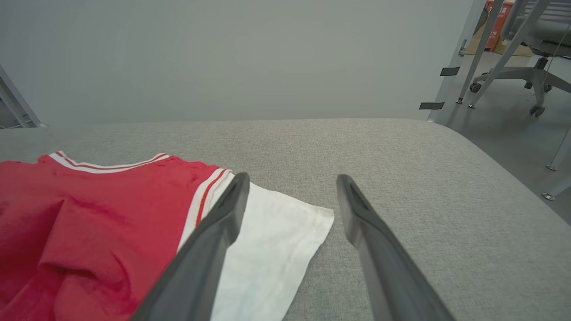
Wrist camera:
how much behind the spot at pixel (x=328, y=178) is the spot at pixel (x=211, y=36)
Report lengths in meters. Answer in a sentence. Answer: The depth gap between the spot at pixel (x=328, y=178) and the farther spot at pixel (x=211, y=36) is 0.251 m.
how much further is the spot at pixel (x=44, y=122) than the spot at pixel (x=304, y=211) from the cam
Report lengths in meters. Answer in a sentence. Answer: The spot at pixel (x=44, y=122) is farther from the camera than the spot at pixel (x=304, y=211) by 0.446 m.
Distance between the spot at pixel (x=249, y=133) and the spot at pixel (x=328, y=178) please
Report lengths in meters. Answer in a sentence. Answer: The spot at pixel (x=249, y=133) and the spot at pixel (x=328, y=178) sit about 0.150 m from each other.
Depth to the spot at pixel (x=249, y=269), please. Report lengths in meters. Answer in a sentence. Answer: The camera's distance to the spot at pixel (x=249, y=269) comes out to 0.164 m.
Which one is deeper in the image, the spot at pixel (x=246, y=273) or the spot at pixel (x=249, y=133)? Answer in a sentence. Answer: When the spot at pixel (x=249, y=133) and the spot at pixel (x=246, y=273) are compared by camera distance, the farther is the spot at pixel (x=249, y=133).
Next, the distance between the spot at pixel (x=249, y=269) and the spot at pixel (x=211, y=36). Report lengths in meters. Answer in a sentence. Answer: The distance separating the spot at pixel (x=249, y=269) and the spot at pixel (x=211, y=36) is roughly 0.514 m.
